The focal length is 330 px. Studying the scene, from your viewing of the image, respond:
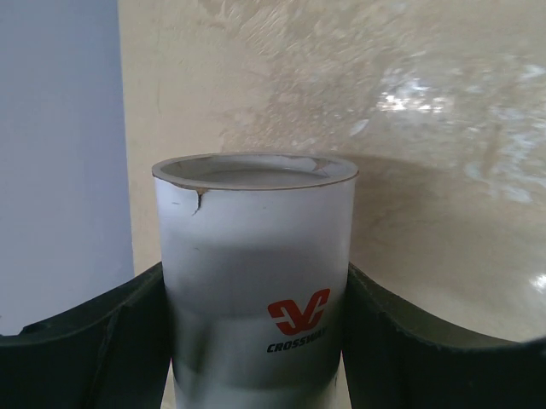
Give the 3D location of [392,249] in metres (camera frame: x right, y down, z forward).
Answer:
(0.060, 0.022, 0.176)

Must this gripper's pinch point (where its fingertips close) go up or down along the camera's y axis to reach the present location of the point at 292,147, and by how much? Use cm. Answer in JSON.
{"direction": "up", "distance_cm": 6.0}

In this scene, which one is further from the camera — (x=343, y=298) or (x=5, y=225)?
(x=5, y=225)

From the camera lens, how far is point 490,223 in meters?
0.149

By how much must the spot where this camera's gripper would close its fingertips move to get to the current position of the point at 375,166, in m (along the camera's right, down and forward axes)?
(0.059, -0.046, 0.024)

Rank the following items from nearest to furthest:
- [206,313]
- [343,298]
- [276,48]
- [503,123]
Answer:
[206,313], [343,298], [503,123], [276,48]

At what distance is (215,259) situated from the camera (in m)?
0.087

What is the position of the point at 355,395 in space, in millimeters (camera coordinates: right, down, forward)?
(24, 60, 105)

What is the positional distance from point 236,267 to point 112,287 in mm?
284

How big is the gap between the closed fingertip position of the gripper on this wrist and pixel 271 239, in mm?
65

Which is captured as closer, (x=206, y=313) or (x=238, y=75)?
(x=206, y=313)

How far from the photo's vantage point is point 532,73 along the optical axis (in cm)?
13.1

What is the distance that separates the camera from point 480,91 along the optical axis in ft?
0.463

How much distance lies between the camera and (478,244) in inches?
6.02

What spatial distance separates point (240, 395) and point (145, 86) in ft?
0.788

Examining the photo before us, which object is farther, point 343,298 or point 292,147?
point 292,147

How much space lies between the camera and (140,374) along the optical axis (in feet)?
0.308

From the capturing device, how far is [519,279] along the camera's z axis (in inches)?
5.77

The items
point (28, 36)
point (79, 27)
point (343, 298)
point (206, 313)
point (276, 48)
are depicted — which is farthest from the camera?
point (79, 27)

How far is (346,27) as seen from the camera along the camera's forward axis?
167 millimetres

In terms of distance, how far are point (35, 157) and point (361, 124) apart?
0.770 feet

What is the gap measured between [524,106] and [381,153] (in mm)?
61

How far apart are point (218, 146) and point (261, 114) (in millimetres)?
42

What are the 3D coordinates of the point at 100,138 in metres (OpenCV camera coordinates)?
(-0.148, -0.057, 0.275)

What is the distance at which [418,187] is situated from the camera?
6.40 inches

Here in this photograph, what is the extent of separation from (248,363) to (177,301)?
2.8 centimetres

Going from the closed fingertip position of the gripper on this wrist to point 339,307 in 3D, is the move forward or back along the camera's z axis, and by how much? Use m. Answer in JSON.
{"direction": "back", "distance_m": 0.039}
